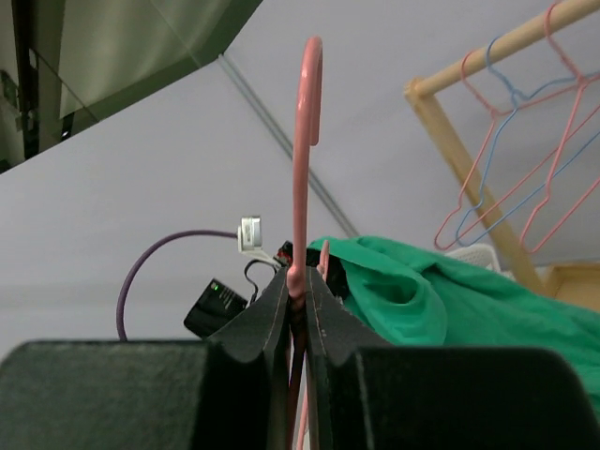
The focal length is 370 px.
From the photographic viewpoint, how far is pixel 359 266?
445 mm

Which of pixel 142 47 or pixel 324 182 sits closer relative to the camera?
pixel 324 182

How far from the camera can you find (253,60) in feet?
3.44

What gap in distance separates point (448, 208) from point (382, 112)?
0.32 metres

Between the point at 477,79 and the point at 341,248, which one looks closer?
the point at 341,248

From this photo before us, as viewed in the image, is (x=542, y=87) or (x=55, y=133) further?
(x=55, y=133)

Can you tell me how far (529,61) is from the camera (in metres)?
0.69

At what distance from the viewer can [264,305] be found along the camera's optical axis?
9.9 cm

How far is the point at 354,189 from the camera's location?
1.15 m

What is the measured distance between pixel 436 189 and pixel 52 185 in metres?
0.94

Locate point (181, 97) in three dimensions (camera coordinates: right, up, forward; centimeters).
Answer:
(-33.3, 36.8, 101.0)

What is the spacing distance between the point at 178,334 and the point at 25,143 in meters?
2.52

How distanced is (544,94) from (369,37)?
1.250 ft

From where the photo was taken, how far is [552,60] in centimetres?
66.9

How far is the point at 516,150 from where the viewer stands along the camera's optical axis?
0.81m

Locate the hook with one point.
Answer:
[307,112]

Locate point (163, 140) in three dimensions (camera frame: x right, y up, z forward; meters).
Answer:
(-0.365, 0.237, 0.966)

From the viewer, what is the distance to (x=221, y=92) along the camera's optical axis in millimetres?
1077
